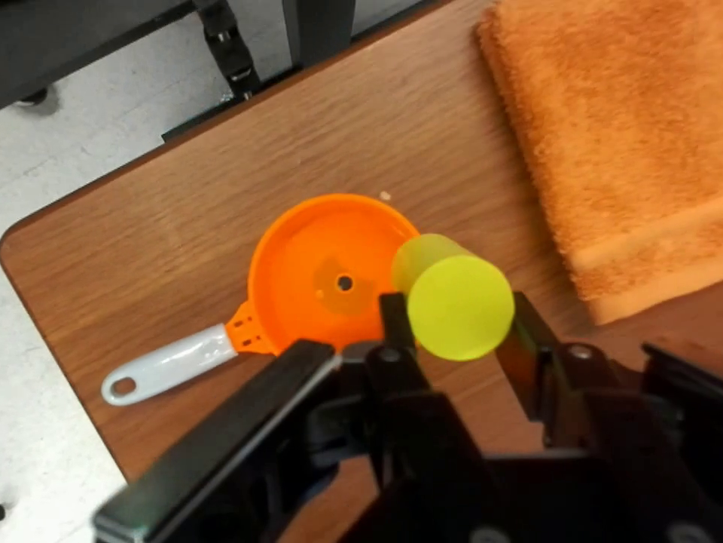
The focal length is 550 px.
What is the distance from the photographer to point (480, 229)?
290 millimetres

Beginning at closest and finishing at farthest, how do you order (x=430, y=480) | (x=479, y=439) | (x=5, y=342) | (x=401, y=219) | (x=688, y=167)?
(x=430, y=480) < (x=401, y=219) < (x=688, y=167) < (x=479, y=439) < (x=5, y=342)

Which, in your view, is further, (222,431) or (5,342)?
(5,342)

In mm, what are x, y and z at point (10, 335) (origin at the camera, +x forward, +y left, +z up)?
(977, 618, -114)

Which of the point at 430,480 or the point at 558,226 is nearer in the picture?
the point at 430,480

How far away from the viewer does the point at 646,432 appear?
0.305 feet

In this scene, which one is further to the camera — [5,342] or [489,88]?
[5,342]

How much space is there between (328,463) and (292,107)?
0.670 feet

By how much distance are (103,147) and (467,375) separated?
0.90 meters

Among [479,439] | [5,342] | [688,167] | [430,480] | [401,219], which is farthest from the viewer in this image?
[5,342]

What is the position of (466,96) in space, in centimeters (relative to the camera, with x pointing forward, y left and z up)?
(28.3, -5.4, 8.9)

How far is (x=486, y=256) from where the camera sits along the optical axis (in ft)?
0.95

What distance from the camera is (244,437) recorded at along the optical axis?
97mm

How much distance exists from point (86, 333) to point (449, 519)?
10.16 inches

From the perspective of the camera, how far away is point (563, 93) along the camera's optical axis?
263mm

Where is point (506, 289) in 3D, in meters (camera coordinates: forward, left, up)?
(0.148, -0.039, -0.005)

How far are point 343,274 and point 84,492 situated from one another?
0.96 meters

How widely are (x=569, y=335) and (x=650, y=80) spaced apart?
5.25 inches

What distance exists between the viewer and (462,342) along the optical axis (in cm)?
15.0

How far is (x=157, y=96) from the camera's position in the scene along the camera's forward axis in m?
0.98

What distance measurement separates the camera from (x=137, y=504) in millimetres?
83

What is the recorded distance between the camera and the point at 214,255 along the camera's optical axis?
28.2 centimetres

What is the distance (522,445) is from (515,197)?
13.4cm
